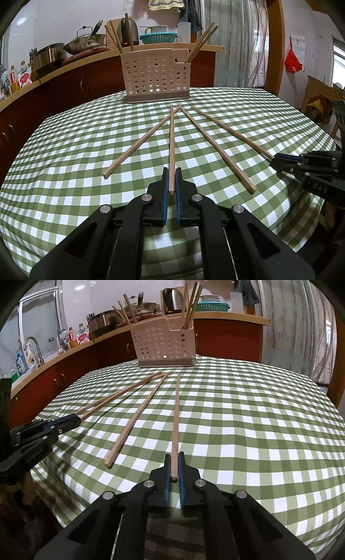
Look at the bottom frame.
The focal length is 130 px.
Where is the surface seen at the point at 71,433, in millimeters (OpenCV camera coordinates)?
(-186, 14, 190)

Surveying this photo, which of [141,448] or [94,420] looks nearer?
[141,448]

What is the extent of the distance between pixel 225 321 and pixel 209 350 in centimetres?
18.5

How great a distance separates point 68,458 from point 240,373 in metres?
0.382

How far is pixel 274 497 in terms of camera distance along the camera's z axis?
0.080 meters

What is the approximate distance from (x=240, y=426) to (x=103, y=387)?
1.116 feet

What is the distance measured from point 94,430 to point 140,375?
0.209 metres

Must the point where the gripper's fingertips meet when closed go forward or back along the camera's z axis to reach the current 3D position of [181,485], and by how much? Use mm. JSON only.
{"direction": "back", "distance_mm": 48}

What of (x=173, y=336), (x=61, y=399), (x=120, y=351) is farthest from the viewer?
(x=120, y=351)

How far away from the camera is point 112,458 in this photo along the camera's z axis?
13.3cm

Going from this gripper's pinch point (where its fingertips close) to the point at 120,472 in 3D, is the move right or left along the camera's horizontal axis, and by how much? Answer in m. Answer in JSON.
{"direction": "left", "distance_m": 0.057}

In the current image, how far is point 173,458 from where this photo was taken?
0.410ft

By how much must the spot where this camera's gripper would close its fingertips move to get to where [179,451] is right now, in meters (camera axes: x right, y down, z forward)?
(0.006, -0.009, 0.008)

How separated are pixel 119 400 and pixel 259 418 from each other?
0.245m

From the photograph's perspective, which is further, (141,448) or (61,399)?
(61,399)

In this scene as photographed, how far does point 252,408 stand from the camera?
6.78 inches

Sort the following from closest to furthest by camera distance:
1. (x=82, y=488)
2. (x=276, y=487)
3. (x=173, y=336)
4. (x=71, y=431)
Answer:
(x=276, y=487) → (x=82, y=488) → (x=71, y=431) → (x=173, y=336)

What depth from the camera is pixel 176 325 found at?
0.298m

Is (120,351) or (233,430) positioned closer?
(233,430)

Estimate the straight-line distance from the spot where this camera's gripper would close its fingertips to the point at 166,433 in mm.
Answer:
42

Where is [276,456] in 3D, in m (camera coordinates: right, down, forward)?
(0.112, 0.034, 0.109)

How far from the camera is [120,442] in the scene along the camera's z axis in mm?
150

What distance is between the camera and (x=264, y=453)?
0.115m

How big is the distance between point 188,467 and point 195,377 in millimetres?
219

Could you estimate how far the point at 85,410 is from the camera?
0.773ft

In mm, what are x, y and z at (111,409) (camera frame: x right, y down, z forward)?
(-112, -28, 219)

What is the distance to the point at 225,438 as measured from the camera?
5.47 inches
